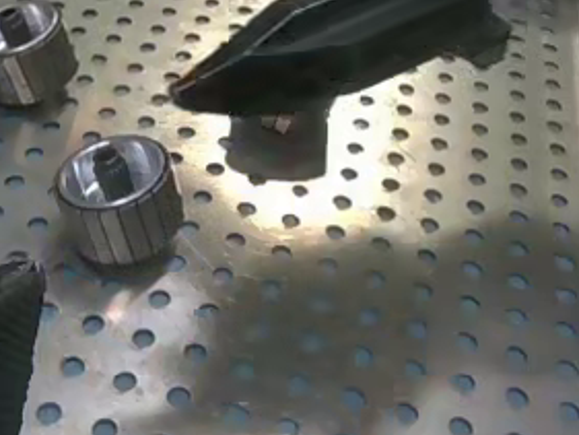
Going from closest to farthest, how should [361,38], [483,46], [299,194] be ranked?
1. [361,38]
2. [483,46]
3. [299,194]

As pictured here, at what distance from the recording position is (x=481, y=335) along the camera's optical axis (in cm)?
24.6

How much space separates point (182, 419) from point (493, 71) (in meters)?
0.21

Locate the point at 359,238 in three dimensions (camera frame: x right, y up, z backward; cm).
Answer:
(2.2, -0.7, -26.7)

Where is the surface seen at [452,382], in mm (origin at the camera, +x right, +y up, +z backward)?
(46, -47, -233)

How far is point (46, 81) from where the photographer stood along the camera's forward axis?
0.922 ft

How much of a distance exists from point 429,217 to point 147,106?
110mm

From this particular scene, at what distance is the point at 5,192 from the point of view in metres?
0.26

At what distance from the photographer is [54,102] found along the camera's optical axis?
0.967 feet

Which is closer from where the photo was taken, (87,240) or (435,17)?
(435,17)

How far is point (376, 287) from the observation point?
0.26 metres

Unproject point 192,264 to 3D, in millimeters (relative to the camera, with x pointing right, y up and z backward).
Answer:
(-30, -15, -249)

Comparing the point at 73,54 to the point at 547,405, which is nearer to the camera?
the point at 547,405

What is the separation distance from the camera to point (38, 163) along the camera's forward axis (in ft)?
0.89

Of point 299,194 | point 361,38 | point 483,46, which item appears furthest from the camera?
point 299,194

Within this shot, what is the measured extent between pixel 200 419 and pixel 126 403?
0.066 ft

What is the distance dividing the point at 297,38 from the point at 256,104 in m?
0.02

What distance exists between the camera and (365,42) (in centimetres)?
18.3

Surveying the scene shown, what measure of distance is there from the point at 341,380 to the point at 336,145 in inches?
4.00

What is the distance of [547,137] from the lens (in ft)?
1.05

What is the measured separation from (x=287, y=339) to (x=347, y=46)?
0.09 meters

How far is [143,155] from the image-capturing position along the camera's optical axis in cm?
24.2

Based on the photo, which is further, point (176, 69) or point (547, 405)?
point (176, 69)
